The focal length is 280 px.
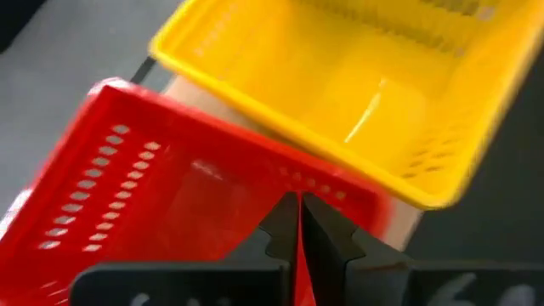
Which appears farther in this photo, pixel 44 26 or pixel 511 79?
pixel 44 26

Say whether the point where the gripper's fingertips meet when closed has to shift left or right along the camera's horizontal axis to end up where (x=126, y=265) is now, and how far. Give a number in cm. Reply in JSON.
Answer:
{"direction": "left", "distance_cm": 2.9}

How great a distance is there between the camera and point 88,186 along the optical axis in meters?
0.168

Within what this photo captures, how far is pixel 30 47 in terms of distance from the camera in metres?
1.816

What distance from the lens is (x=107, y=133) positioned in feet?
0.541

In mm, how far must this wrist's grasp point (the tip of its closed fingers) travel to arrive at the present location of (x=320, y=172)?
17

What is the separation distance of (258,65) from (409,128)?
0.361 feet

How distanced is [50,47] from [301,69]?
2268mm

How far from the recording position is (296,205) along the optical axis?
0.091 m

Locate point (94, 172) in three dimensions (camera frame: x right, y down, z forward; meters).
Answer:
(-0.110, 0.010, 0.168)

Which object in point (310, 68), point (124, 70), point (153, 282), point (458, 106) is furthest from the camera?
point (124, 70)

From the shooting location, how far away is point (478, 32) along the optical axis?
14.7cm

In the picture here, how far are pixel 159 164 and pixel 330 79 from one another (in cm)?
13.4

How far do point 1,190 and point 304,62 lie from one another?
6.560ft

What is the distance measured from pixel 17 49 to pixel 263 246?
257.9cm

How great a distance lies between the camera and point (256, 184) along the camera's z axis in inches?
7.22

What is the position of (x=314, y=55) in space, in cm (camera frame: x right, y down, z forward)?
(2.9, -7.1, 19.4)

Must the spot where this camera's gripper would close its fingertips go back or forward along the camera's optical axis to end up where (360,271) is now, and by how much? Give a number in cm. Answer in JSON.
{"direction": "back", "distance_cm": 5.9}

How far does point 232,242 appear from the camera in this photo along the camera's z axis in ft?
0.597

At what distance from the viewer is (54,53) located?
1.756 metres

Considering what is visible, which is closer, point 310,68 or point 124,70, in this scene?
point 310,68

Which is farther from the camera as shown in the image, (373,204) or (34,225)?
(34,225)

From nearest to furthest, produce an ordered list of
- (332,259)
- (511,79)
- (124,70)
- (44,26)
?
(332,259) → (511,79) → (124,70) → (44,26)

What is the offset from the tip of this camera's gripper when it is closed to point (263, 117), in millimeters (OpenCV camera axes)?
(-15, -36, 12)

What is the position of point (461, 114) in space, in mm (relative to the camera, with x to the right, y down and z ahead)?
(85, -19, 123)

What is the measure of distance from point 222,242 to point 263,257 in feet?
0.440

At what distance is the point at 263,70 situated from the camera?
199 millimetres
